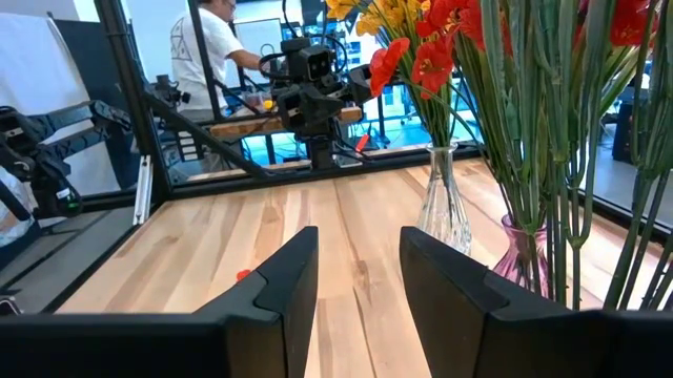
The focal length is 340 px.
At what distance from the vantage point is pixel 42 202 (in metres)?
0.743

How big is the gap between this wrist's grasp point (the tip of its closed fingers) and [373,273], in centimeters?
30.1

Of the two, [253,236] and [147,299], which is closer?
[147,299]

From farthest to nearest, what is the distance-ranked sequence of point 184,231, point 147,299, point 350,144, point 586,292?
point 350,144 > point 184,231 > point 147,299 > point 586,292

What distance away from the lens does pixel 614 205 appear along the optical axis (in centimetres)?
45.1

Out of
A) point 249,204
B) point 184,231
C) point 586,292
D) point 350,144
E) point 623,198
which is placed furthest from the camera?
point 350,144

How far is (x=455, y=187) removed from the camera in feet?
1.287

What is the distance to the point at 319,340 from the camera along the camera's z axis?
12.26 inches

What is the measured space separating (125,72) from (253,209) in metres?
0.372

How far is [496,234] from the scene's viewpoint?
0.442 m

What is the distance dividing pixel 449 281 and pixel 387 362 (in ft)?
0.809

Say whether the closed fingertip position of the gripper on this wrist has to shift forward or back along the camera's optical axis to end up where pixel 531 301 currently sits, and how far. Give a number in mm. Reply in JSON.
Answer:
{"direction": "back", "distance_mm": 48}

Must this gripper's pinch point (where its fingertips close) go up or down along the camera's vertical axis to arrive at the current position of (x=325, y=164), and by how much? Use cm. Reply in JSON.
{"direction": "up", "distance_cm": 6.6}

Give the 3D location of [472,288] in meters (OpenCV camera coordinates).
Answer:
(0.027, 0.020, 0.067)

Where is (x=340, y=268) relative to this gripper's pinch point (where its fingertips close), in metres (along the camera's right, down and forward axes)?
(-0.004, 0.082, 0.306)

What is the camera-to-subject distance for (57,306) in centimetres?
41.1

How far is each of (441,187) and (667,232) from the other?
0.261 meters

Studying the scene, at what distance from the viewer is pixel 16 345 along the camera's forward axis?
1.33 inches

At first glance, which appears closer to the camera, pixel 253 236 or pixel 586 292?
pixel 586 292

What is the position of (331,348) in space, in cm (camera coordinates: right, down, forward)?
(-0.3, 14.4, 30.2)

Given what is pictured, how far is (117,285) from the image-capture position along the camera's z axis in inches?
17.17

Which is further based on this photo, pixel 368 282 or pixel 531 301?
pixel 368 282

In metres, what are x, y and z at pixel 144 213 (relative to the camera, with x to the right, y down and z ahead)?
(-0.366, 0.054, 0.652)

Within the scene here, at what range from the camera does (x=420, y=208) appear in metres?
0.540

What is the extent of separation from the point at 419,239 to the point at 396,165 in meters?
0.648

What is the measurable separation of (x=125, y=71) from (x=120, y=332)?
77.0cm

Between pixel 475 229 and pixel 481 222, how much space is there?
2.6 centimetres
